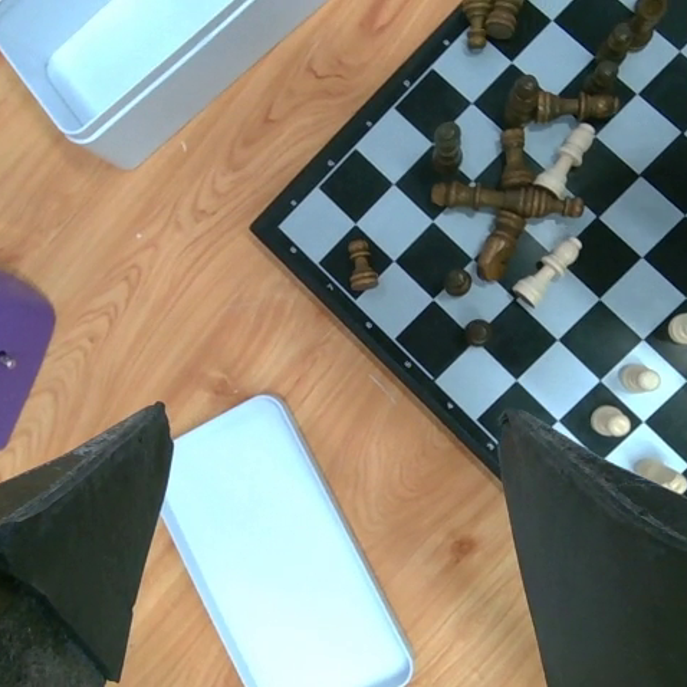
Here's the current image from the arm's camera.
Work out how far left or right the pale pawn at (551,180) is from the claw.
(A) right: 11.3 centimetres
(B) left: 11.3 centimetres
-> A
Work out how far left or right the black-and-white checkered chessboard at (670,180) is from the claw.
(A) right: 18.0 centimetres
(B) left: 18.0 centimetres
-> A
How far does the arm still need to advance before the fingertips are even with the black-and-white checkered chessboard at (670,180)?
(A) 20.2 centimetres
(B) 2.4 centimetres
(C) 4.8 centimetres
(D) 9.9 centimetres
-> A
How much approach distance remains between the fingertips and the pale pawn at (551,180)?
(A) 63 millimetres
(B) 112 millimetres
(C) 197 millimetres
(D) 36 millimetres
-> C
